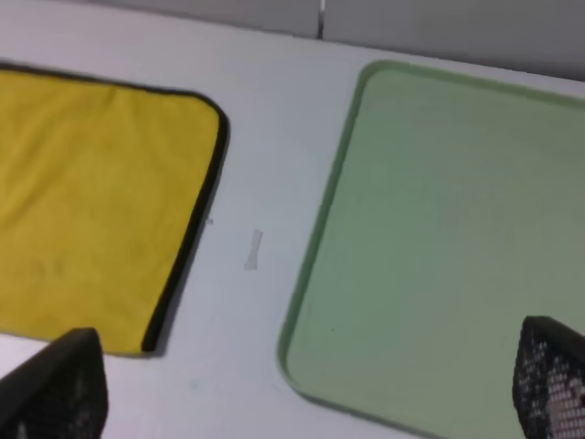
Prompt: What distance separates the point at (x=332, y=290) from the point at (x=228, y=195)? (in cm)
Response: Roughly 13.7cm in a straight line.

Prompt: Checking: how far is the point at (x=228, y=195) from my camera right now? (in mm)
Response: It's roughly 522mm from the lens.

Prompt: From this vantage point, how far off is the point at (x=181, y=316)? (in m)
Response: 0.461m from the camera.

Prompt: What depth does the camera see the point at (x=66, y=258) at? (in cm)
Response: 48.3cm.

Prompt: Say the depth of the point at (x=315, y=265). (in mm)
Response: Depth: 484mm.

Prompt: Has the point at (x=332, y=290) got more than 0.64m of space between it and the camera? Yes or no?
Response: No

